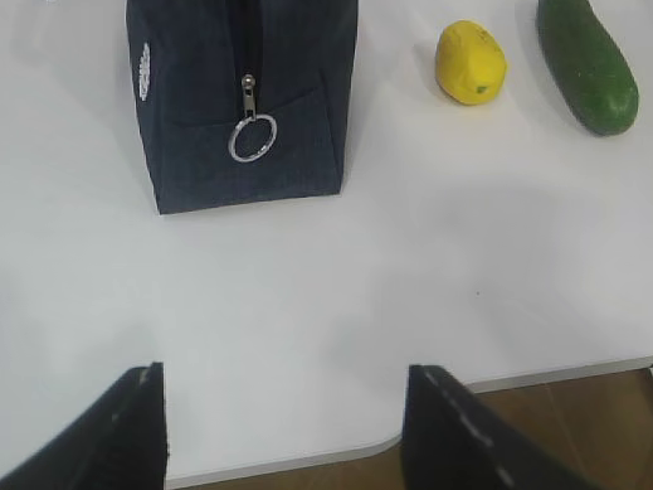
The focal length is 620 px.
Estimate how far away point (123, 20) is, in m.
0.558
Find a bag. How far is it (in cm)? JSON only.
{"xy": [235, 78], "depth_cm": 36.1}
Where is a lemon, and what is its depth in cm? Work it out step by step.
Pixel: (471, 62)
Endpoints: (471, 22), (471, 105)
Size in pixels = 105 − 22 = 83 px
Actual size ≈ 6.5 cm
Distance = focal length × actual size / size in pixels = 620 × 6.5 / 83 = 48.6 cm
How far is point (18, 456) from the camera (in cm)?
34.8
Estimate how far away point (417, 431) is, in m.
0.109
